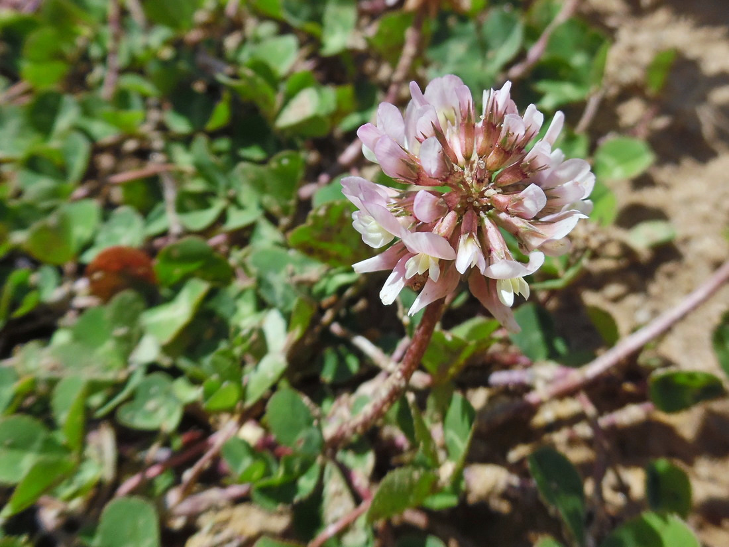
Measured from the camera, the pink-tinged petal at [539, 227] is 6.7 cm away.
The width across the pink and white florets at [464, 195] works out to 2.1 cm.
